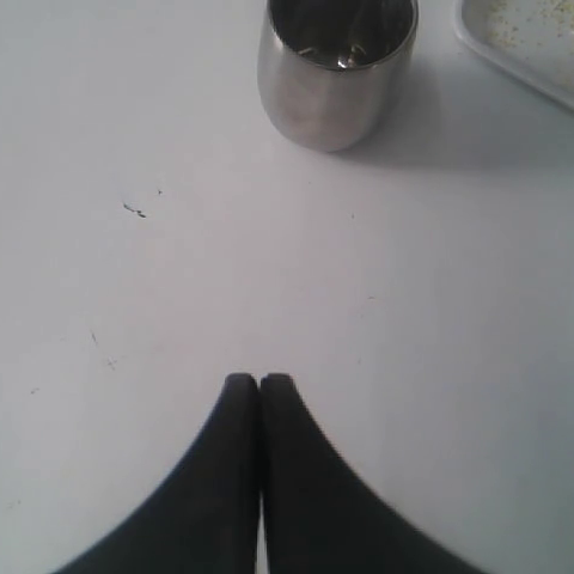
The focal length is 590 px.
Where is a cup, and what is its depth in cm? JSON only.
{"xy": [335, 56], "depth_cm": 32.5}
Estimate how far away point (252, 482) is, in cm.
8.4
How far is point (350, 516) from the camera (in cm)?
7.0
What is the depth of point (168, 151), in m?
0.33
